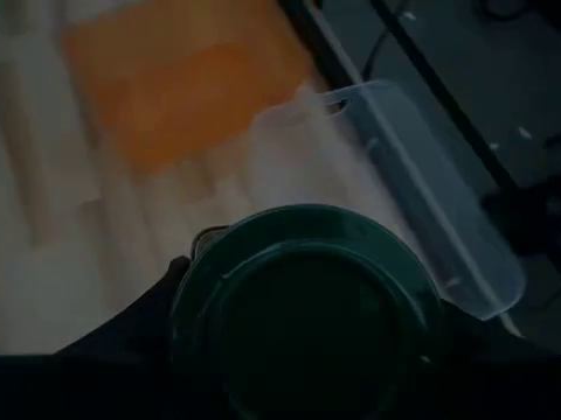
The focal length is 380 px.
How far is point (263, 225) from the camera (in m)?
0.070
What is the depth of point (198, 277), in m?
0.069
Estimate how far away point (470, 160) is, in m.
1.428
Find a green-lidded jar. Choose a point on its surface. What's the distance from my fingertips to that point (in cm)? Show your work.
Where the fingertips would meet: pixel (289, 277), depth: about 10.9 cm
Green-lidded jar: pixel (309, 310), depth: about 6.4 cm
Forward = object depth - fingertip depth = 6.4 - 10.9 = -4.5 cm
Right of the fingertips: about -0.1 cm
Down from the fingertips: about -0.2 cm
Total distance = sqrt(forward^2 + right^2 + down^2) = sqrt((-4.5)^2 + (-0.1)^2 + (-0.2)^2) = 4.5 cm
